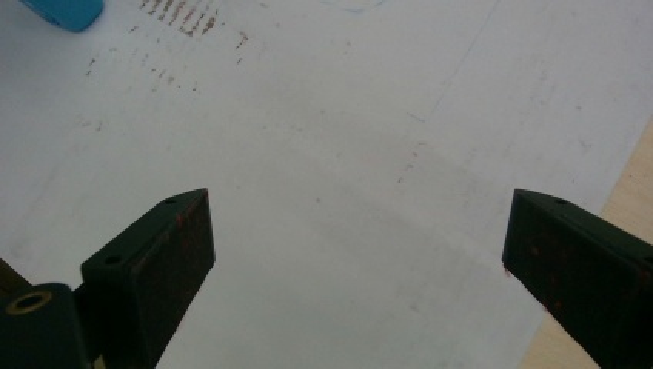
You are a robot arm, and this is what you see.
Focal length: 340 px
Query: Assess if the surface at (219,168) is at a larger distance from the camera than the surface at (381,309). Reply YES or NO.
Result: YES
Query: So how far away from us is the surface at (376,252) in this picture?
Result: approx. 21.2cm
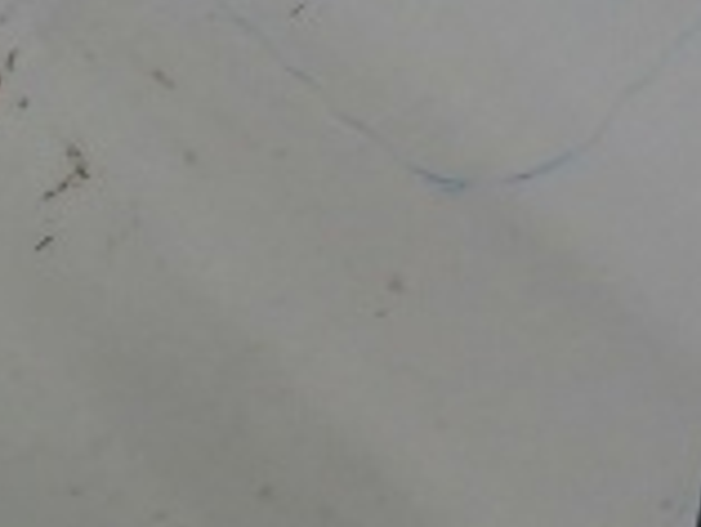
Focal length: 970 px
Query: Assess if the surface at (100,511) is at a larger distance from the camera than the surface at (100,24). Reply YES or NO.
Result: NO
Query: So how far away from us is the surface at (11,198) in this picture?
Result: approx. 22.4cm
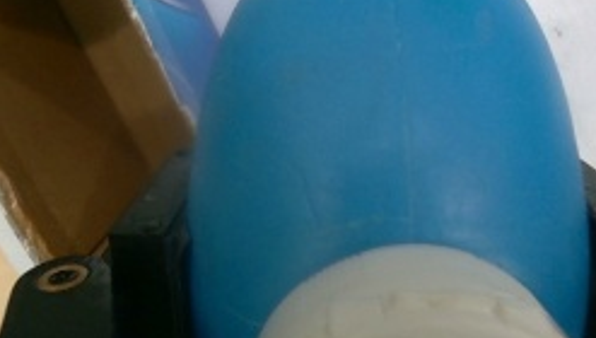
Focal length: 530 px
Query: Assess if the surface at (423,37) is at a larger distance from the camera than the surface at (133,138). Reply YES or NO.
Result: NO
Query: So how far away from us is the surface at (174,109) in this picture?
Result: approx. 39.3cm
